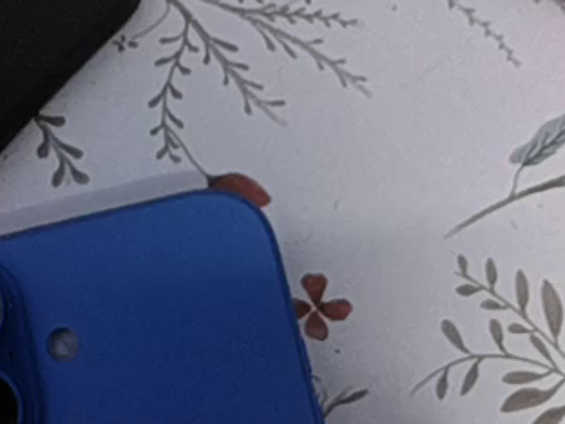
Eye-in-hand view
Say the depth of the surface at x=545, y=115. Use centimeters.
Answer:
13.1 centimeters, roughly.
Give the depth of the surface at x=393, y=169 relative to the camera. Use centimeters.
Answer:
About 12.4 centimeters.
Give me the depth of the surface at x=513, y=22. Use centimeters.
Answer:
Roughly 13.7 centimeters.
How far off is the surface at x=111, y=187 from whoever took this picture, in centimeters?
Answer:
I'd estimate 11.7 centimeters.
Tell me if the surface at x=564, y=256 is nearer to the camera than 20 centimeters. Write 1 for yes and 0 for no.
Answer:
1
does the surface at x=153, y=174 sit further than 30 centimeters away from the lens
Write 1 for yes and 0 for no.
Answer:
0
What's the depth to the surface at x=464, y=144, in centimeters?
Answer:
That's 12.7 centimeters.
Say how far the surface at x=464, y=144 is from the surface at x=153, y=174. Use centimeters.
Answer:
Somewhere around 6.5 centimeters.
